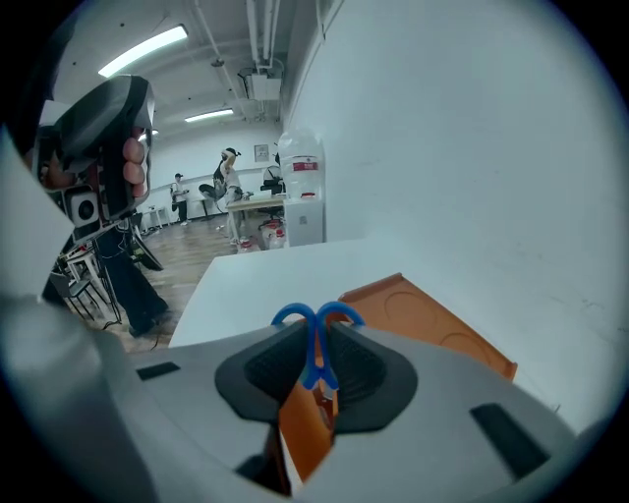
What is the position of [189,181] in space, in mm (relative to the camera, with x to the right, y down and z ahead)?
(-3585, -1918, 3264)

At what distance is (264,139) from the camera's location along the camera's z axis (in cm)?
328.3

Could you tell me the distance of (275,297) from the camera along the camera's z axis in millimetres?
318

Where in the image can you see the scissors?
(316,321)

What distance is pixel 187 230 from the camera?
315.3 centimetres

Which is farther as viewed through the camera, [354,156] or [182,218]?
[182,218]

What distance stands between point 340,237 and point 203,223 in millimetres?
4251

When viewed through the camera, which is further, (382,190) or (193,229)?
(193,229)

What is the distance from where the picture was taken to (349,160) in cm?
63.9

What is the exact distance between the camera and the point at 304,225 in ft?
3.433

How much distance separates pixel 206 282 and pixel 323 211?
34.67 inches

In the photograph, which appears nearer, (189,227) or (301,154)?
(301,154)

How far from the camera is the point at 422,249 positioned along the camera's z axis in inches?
13.55

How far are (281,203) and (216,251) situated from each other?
1447 millimetres

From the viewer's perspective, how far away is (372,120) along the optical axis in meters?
0.424

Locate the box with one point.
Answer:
(443, 329)

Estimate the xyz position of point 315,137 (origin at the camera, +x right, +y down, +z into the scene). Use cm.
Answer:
(0.3, -77.8, 89.5)

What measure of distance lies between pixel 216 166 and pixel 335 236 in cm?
423.3

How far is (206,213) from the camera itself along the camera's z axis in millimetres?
3796
